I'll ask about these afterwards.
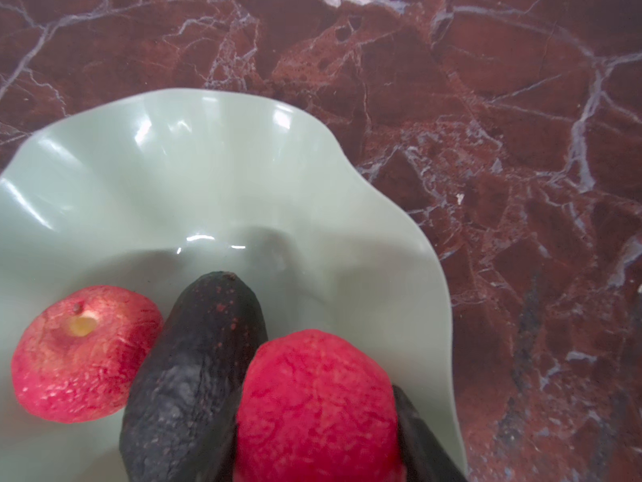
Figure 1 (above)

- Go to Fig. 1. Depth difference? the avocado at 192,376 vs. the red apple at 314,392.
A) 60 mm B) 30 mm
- B
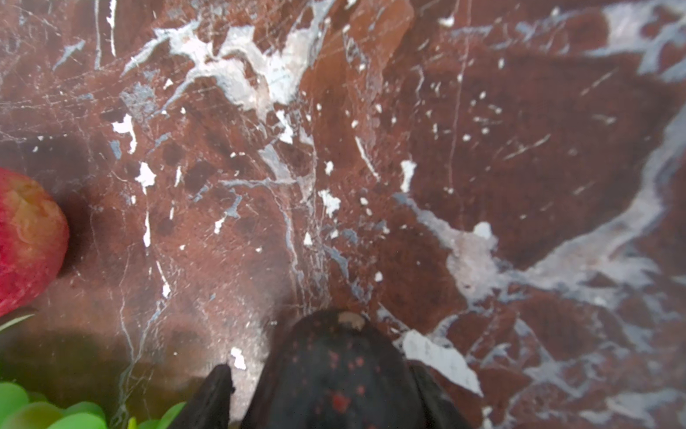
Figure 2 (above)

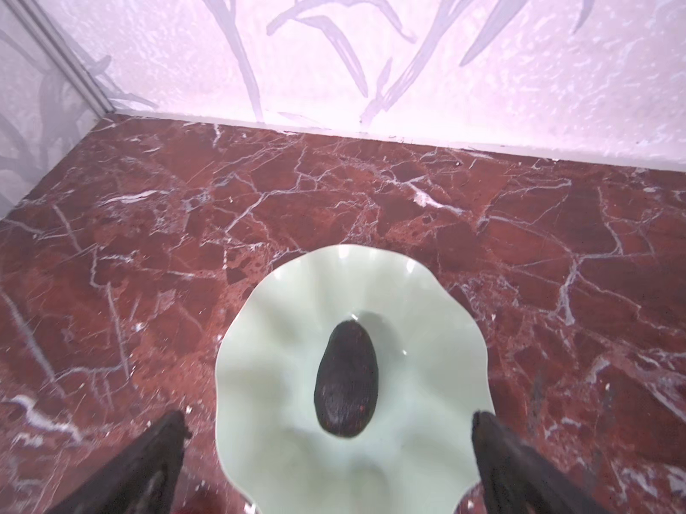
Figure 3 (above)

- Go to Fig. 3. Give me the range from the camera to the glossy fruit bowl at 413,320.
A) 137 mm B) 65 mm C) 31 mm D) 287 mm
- D
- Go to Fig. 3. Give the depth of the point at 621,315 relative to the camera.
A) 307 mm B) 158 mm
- A
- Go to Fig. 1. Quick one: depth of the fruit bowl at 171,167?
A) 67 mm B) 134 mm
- B
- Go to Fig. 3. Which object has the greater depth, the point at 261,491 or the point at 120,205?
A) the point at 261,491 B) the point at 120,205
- B
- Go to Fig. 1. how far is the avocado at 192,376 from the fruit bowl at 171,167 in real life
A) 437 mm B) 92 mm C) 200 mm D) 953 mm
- B
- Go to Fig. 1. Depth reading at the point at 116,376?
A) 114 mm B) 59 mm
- A
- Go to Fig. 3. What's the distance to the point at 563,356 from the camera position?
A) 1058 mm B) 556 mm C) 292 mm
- C
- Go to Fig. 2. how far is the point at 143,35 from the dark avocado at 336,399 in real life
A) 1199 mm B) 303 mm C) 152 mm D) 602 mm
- C
